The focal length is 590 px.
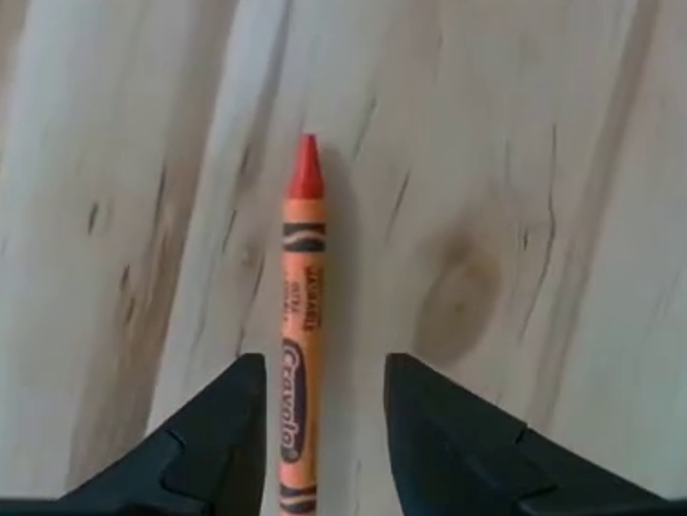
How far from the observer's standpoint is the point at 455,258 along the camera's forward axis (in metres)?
0.143

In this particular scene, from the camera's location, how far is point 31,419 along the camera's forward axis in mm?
131

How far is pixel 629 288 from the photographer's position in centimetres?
15.0

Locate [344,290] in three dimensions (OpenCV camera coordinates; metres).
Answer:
(0.000, 0.008, 0.139)

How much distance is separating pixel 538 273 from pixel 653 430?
5.0 cm

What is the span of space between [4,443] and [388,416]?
0.311ft

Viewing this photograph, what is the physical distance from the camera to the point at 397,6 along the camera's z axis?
0.446 ft

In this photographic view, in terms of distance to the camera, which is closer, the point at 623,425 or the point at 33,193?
the point at 33,193

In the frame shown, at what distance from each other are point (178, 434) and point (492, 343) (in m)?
0.095

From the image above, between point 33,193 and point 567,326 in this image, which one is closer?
point 33,193

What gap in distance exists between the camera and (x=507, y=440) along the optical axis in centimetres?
7.3

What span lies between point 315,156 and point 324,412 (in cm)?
6.0

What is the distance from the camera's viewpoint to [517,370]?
5.80 inches

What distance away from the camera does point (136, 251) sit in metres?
0.131

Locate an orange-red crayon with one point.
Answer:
(302,313)

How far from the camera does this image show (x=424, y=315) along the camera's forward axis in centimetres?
14.3

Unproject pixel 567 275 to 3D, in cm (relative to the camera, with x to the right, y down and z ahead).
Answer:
(5.3, 0.4, 14.7)
